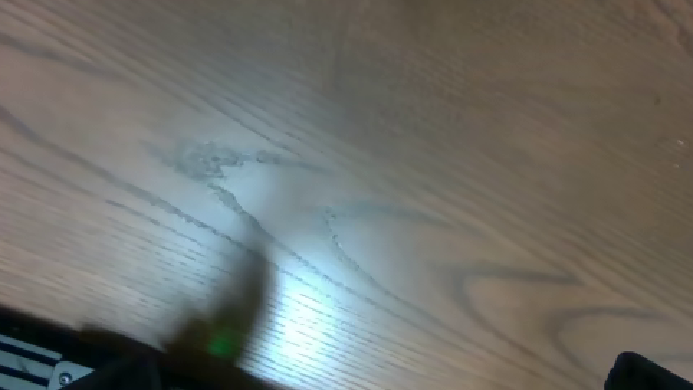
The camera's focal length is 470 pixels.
Where along the depth axis is the point at 213,374, counting from the camera?
38.8cm
What depth would a depth sensor at the camera report for the point at 411,215?
34.6cm
Give me the depth of the point at 179,307.
36.9cm
Check: the point at 570,347 nearer than 30cm to camera? (yes/no)
no
How far is the point at 411,215 away from the point at 48,148?
25.6cm
